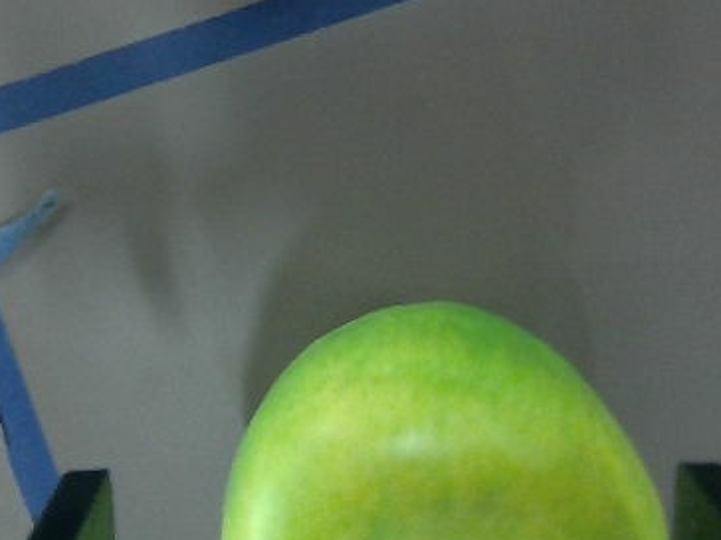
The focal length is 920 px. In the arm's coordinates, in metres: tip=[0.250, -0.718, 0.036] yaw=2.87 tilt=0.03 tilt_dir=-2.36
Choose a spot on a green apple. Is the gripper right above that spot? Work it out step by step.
Green apple: at (432, 479)
Where the gripper would land: (387, 486)
Offset right in the image ≈ 0.006 m
Offset up in the image ≈ 0.006 m
Image right, in the arm's axes = (cos(yaw), sin(yaw)) = (cos(2.87), sin(2.87)) = (-0.963, 0.268)
Image up, in the arm's axes = (-sin(yaw), cos(yaw)) = (-0.268, -0.963)
Move = offset right * image right + offset up * image up = 0.006 * (-0.963, 0.268) + 0.006 * (-0.268, -0.963) = (-0.007, -0.004) m
Goal = tip + move = (0.250, -0.718) + (-0.007, -0.004) = (0.243, -0.722) m
Length of the move = sqrt((-0.007)^2 + (-0.004)^2) = 0.008 m
Lined up (within 0.02 m)? 0.008 < 0.02, so yes
